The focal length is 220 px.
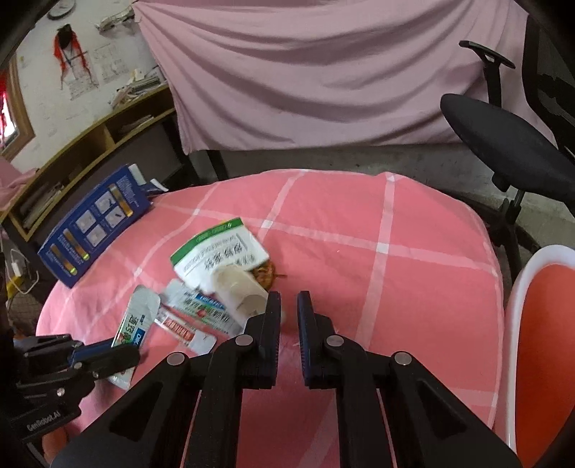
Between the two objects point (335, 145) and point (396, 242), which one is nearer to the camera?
point (396, 242)

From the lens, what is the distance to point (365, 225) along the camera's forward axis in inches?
7.04

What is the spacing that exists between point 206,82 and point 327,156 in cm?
71.0

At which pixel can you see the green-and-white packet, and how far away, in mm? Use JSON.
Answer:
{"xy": [219, 252], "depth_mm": 167}

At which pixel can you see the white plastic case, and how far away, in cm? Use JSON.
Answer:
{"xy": [239, 288], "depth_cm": 12.9}

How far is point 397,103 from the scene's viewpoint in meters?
0.635

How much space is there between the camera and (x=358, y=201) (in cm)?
20.0

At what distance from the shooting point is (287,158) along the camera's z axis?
1.114 metres

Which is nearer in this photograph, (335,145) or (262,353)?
(262,353)

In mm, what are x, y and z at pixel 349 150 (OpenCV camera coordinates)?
(303, -429, 963)

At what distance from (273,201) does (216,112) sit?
94.1 cm

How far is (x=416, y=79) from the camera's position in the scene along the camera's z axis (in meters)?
0.539

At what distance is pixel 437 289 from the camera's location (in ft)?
0.404

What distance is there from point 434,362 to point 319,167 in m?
1.105

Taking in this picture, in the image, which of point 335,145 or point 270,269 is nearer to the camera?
point 270,269

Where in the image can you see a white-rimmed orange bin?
[518,306]

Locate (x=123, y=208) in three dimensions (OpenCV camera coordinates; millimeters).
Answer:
(-229, -44, 248)

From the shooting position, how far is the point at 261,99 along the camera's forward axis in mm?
818

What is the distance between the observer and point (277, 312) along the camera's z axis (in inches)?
3.86

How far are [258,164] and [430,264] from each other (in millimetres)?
1182
